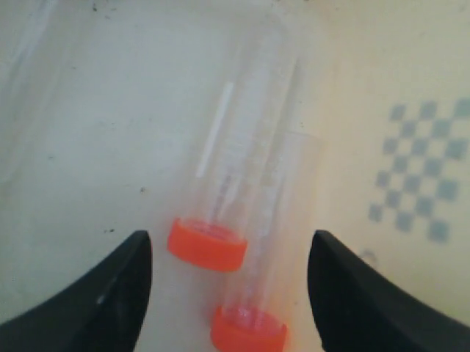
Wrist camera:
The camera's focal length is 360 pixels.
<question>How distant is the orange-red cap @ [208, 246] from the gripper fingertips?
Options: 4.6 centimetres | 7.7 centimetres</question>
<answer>4.6 centimetres</answer>
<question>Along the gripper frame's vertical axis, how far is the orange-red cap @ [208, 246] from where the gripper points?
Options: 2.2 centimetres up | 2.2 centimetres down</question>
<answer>2.2 centimetres down</answer>
